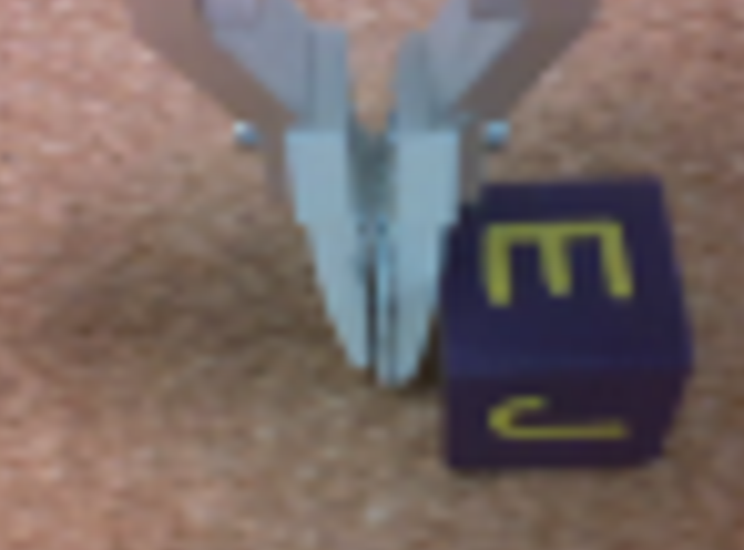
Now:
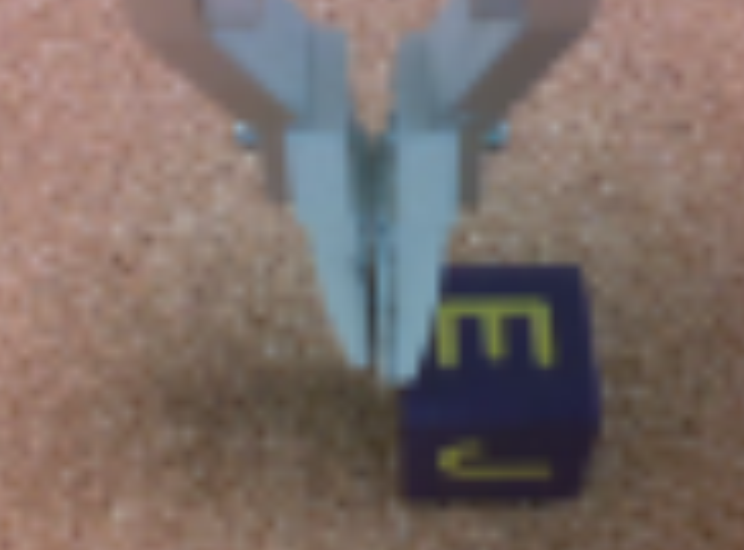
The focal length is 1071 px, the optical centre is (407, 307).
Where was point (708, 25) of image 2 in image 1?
out of view
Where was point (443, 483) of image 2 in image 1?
moved
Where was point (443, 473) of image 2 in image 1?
moved
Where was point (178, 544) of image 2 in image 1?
[457, 548]
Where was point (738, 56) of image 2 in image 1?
out of view
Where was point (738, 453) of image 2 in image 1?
out of view
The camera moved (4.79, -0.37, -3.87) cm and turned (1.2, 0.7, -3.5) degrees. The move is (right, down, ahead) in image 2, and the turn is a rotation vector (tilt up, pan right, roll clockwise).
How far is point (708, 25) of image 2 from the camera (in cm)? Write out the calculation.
Same point in image 1: out of view, so can't triangulate
Depth ≈ 29.4 cm
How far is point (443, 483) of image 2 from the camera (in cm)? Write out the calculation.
Same point in image 1: it moved, so can't triangulate
Depth ≈ 20.6 cm
